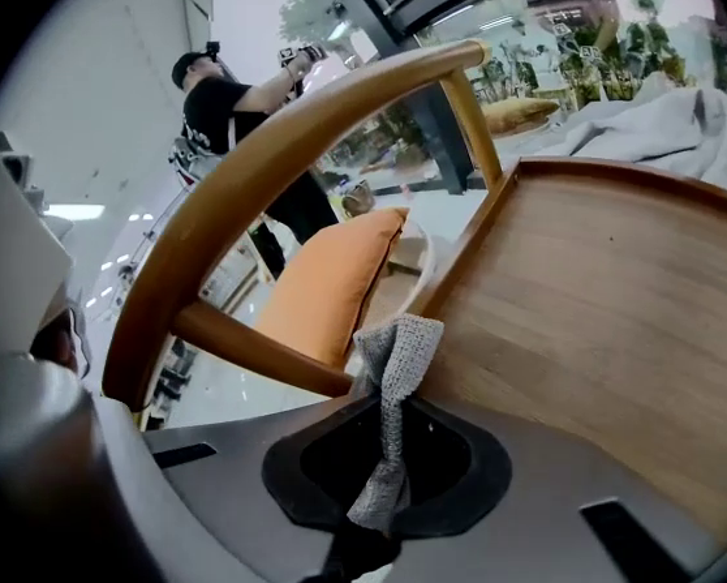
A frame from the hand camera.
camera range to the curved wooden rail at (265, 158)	6.3 cm
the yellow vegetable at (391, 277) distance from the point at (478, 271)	yellow vegetable not visible
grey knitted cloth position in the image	(396, 361)
